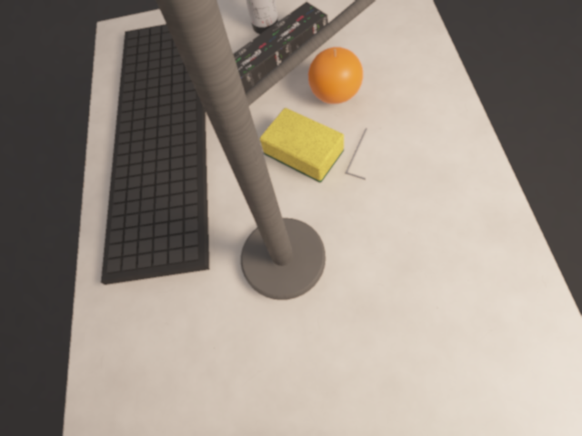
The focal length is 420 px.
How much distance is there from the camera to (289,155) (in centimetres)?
51.7

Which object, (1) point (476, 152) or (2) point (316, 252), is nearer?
(2) point (316, 252)

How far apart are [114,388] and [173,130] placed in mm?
333

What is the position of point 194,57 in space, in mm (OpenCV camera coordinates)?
(-47, -78, 201)

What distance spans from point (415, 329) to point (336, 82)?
314 mm

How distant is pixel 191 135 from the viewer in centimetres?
56.8

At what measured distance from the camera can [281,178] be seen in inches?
21.33

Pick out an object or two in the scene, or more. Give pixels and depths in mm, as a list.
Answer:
- sponge (303, 144): 516 mm
- keyboard (156, 166): 555 mm

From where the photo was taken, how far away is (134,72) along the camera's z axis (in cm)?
63.6

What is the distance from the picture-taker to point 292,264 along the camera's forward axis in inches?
18.64

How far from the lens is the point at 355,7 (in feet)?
0.765

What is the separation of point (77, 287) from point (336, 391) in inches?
13.06

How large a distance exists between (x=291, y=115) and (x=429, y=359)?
33.2 cm

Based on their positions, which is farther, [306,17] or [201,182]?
[306,17]

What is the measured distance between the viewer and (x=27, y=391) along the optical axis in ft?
3.601

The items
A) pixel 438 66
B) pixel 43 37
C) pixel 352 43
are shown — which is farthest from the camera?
pixel 43 37

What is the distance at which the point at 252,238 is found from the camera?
49.4cm

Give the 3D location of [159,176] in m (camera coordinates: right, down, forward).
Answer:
(-0.172, -0.054, 0.544)
